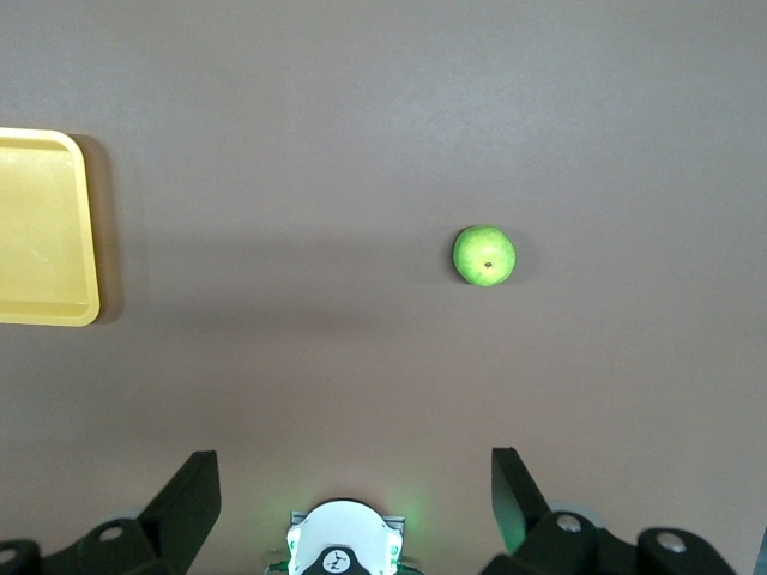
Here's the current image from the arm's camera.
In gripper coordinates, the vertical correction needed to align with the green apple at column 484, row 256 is 5.2 centimetres up.
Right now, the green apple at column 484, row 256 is 44.4 centimetres from the gripper tips.
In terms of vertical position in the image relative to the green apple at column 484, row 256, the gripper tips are further down.
